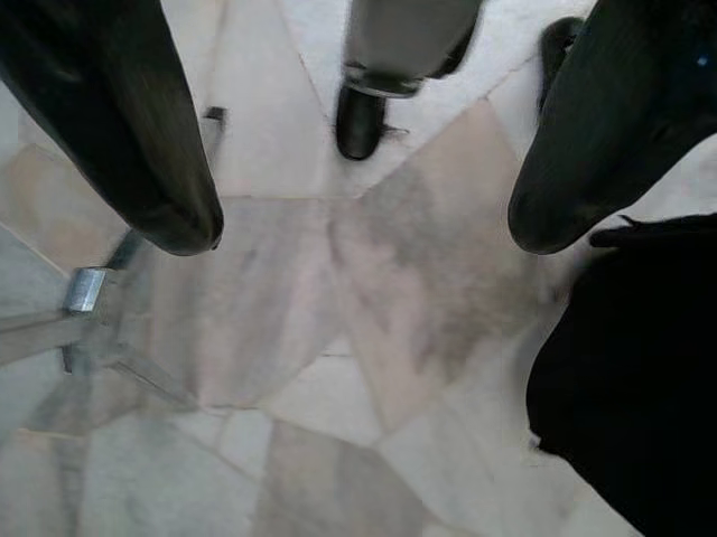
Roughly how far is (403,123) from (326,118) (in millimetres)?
106

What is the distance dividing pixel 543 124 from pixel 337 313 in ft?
1.872

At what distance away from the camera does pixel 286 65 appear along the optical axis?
0.599 meters

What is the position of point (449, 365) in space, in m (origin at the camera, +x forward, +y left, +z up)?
(0.662, -0.137, -0.131)

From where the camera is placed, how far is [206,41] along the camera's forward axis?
23.16 inches

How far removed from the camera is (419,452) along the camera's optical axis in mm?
676

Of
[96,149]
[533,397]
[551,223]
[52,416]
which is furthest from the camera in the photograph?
[52,416]

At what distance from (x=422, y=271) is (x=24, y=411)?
0.606m

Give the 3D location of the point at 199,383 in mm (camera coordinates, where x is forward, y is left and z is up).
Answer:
(651, 227, -155)

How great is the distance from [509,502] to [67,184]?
0.796 meters

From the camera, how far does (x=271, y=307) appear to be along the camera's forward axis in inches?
25.30

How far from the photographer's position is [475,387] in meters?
0.668

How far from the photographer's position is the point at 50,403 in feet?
2.113

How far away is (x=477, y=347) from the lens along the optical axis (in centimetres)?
66.1

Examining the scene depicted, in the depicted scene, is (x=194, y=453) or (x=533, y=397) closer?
(x=533, y=397)

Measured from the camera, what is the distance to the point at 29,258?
0.618 metres

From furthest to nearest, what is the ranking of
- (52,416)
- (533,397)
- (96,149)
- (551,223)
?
(52,416) → (533,397) → (551,223) → (96,149)

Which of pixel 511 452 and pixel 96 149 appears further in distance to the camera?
pixel 511 452

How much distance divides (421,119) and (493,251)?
21.1 centimetres

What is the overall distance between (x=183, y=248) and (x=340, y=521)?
702 mm

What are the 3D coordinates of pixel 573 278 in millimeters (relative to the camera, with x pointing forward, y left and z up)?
(652, -315, -2)

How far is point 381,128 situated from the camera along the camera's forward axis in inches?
23.56
